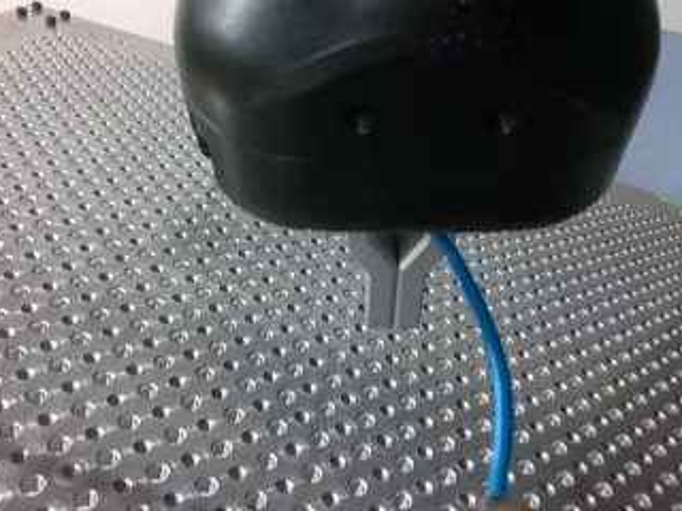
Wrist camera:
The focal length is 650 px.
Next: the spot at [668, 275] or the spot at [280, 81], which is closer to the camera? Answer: spot at [280, 81]
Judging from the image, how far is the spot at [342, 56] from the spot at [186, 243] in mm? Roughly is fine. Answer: 334
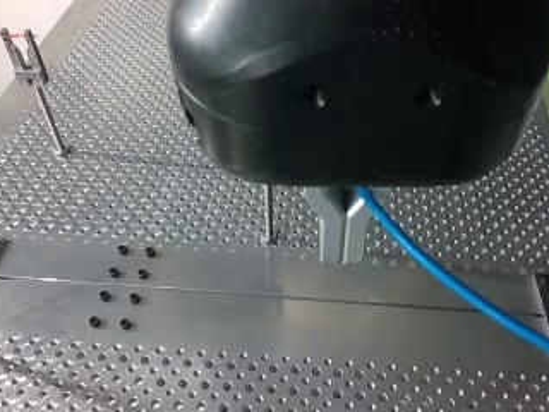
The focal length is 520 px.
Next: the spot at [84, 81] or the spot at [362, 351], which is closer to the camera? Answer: spot at [362, 351]
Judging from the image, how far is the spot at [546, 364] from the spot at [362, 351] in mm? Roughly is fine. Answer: 173
